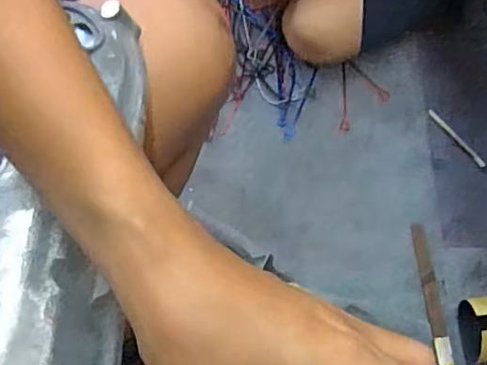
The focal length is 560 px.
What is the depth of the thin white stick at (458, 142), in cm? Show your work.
Edge pixels: (427, 110), (485, 168)
True size ≈ 12.0 cm
Size in pixels = √((485 − 427)² + (168 − 110)²) = 82 px
Distance = focal length × true size ÷ size in pixels = 560 × 12.0 ÷ 82 = 82.0 cm
